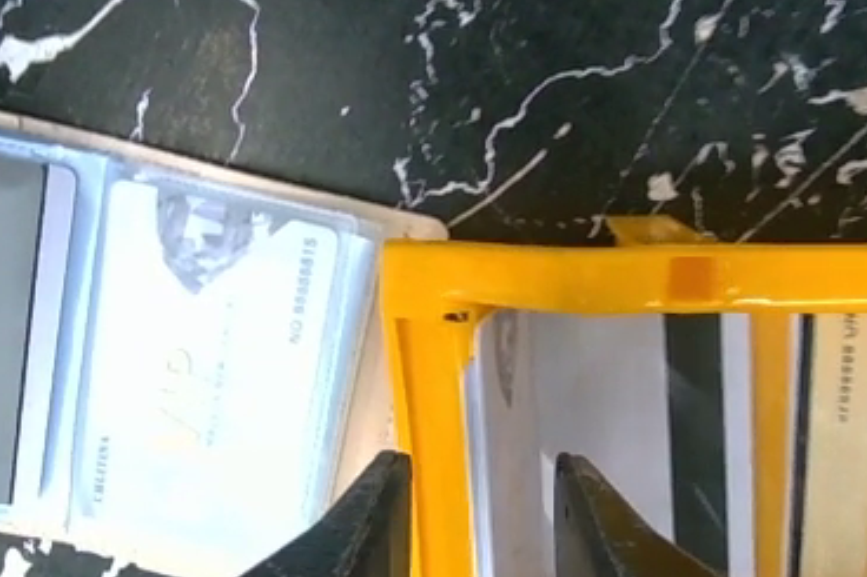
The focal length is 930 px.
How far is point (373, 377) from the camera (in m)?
0.218
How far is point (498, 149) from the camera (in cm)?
21.3
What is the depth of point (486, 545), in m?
0.178
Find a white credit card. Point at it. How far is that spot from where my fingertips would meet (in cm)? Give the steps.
Where the fingertips would meet: pixel (486, 481), depth ≈ 14.9 cm
White credit card: pixel (208, 399), depth ≈ 21.9 cm
Forward = object depth − fingertip depth = 21.9 − 14.9 = 7.0 cm
Right of the fingertips ≈ -6.7 cm
Down from the fingertips ≈ -1.0 cm
Distance = √(forward² + right² + down²) = √(7.0² + (-6.7)² + (-1.0)²) = 9.7 cm
